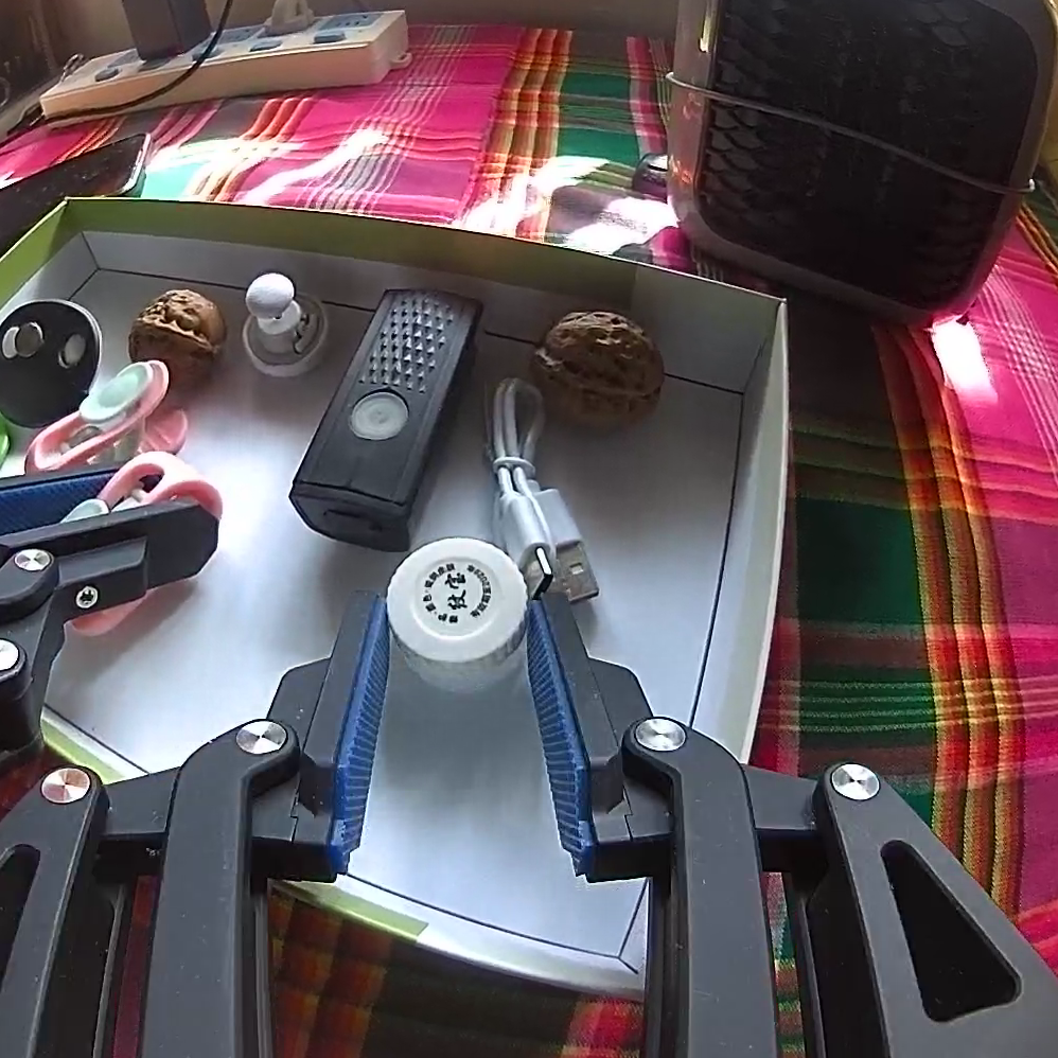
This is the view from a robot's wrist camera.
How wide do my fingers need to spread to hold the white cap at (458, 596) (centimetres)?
About 2.5 centimetres.
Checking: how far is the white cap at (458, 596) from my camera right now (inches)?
About 4.7 inches.
